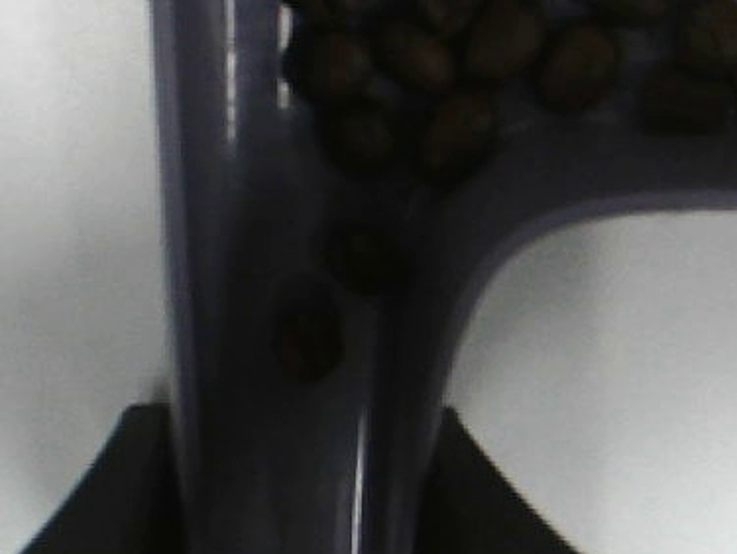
What distance is the grey dustpan seen at (264, 191) from the camera at? A rough figure will do. Tell me briefly.
Depth: 12 centimeters.
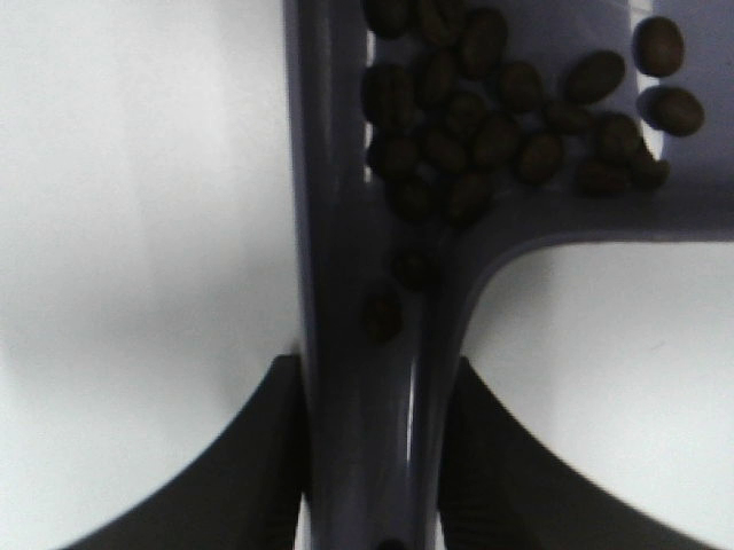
What distance is the coffee beans seen at (493, 115) from the camera at? A rough figure will do. Tell me briefly.
Depth: 12 centimeters.
